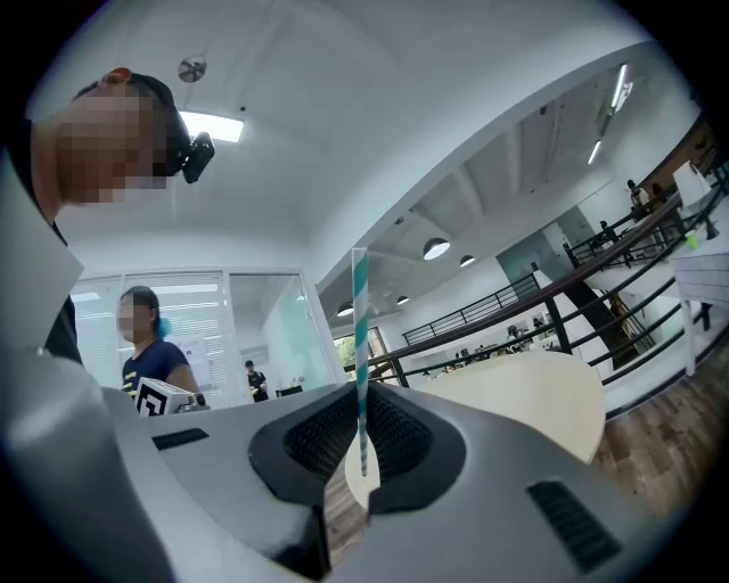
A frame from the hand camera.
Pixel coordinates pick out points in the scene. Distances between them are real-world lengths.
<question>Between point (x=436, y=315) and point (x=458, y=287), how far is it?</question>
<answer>1.50 metres</answer>
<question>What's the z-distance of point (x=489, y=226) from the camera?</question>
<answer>5.18 metres</answer>
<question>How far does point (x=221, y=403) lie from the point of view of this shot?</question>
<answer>1.05 metres</answer>
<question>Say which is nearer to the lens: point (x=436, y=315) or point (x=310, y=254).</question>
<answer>point (x=310, y=254)</answer>
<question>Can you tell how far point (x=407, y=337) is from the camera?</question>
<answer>7.78 metres</answer>
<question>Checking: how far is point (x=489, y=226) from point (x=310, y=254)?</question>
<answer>6.23 metres</answer>
